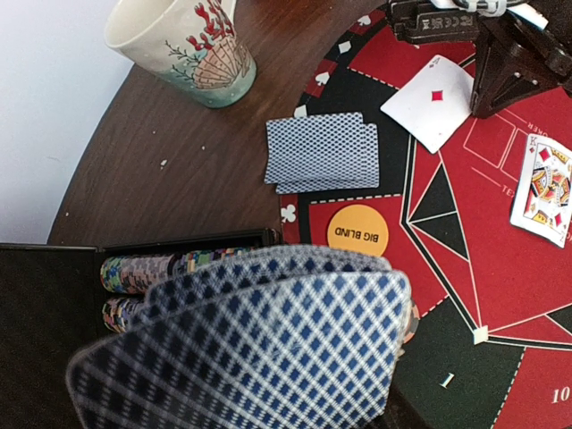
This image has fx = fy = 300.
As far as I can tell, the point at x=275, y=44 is 28.5 cm from the camera.
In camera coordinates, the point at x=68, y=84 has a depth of 30.2 cm.
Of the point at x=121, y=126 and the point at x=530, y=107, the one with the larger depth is the point at x=121, y=126.
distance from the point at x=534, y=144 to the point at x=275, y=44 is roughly 27.3 cm
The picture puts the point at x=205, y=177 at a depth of 28.9 cm.
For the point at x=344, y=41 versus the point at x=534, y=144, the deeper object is the point at x=344, y=41.
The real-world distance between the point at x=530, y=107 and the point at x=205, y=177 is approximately 31.9 cm.
